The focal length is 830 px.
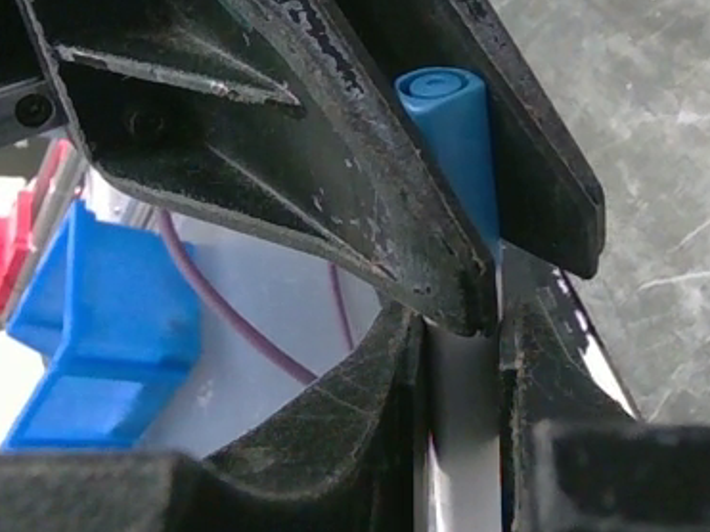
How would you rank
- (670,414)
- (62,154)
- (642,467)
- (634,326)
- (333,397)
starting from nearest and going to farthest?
(642,467) < (333,397) < (670,414) < (634,326) < (62,154)

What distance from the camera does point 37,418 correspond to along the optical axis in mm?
775

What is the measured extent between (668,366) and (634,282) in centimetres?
4.2

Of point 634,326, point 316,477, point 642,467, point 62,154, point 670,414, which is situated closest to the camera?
point 642,467

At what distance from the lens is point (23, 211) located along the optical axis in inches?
57.99

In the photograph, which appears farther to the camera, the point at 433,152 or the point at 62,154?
the point at 62,154

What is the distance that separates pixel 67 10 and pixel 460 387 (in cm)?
8.2

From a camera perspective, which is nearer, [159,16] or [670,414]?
[159,16]

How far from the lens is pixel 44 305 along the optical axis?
855 millimetres

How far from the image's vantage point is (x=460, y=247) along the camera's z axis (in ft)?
0.34

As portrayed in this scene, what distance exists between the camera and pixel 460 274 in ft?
0.34

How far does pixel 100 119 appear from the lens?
0.14m

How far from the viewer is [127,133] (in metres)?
0.15

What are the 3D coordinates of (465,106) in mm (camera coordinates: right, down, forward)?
(14, -21, 105)

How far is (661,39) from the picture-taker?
0.36 m

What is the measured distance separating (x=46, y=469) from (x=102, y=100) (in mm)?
115

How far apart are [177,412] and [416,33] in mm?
708

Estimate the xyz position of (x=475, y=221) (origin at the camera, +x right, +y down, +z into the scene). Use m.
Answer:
(0.016, -0.006, 0.112)

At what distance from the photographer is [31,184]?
1482 mm

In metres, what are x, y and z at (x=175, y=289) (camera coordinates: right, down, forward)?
(-0.154, 0.020, 0.782)

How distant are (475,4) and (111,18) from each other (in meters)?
0.06

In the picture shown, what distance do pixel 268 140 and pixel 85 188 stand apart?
1273 mm

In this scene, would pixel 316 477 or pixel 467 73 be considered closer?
pixel 316 477
